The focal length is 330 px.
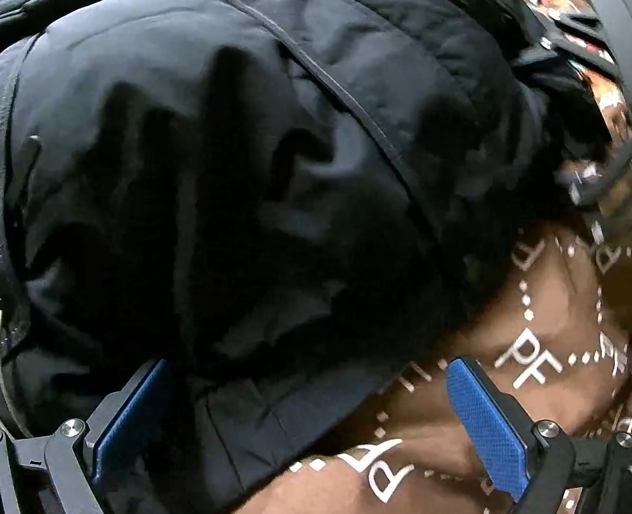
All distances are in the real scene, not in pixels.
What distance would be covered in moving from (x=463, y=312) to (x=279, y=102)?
0.432 feet

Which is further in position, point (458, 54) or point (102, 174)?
point (458, 54)

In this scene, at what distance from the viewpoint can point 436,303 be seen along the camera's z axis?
0.146 m

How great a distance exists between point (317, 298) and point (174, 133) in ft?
0.278

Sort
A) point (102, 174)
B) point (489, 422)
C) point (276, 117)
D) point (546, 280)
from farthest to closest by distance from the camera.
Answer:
point (546, 280), point (276, 117), point (102, 174), point (489, 422)

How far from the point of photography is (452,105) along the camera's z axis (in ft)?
0.454

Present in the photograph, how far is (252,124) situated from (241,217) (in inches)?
1.48

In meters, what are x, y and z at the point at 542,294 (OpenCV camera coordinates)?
(0.138, 0.022, 0.162)

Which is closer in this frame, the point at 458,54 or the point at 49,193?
the point at 49,193

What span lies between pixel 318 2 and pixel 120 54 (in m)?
0.124

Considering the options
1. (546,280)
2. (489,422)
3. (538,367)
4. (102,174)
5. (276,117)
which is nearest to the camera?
(489,422)

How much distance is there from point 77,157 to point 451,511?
207mm

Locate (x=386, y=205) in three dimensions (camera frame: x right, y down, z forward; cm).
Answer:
(2.9, -2.1, 13.1)

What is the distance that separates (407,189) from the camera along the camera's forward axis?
0.442ft

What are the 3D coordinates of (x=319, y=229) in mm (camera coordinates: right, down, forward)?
(2, -11, 125)

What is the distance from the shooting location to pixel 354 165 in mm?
128

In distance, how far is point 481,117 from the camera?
144 mm

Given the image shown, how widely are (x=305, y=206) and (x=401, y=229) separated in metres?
0.043

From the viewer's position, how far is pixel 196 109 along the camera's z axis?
4.24 inches

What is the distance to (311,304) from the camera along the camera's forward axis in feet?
0.418

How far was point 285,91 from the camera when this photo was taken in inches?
4.95

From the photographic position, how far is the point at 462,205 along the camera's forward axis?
0.143 metres
